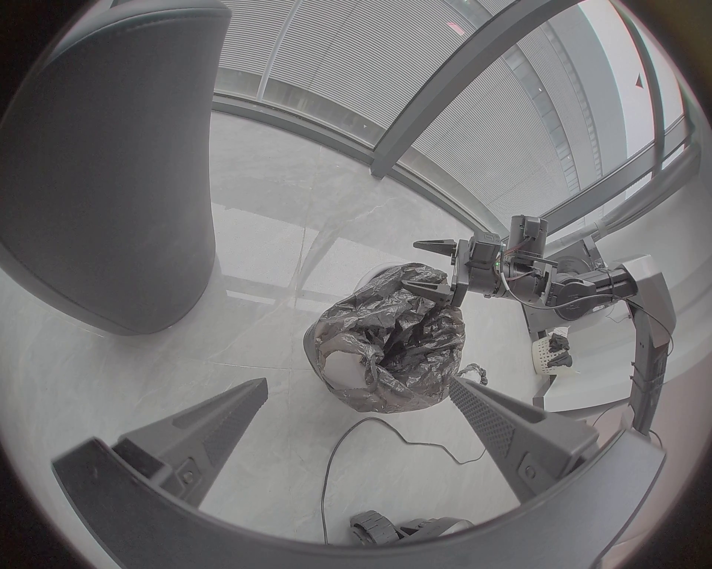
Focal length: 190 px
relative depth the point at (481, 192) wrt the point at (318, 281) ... 23 inches
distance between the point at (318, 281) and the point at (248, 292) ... 7 inches
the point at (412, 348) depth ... 13 inches
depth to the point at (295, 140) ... 27 inches
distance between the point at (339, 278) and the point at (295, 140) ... 26 inches
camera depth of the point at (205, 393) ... 11 inches
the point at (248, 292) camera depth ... 16 inches
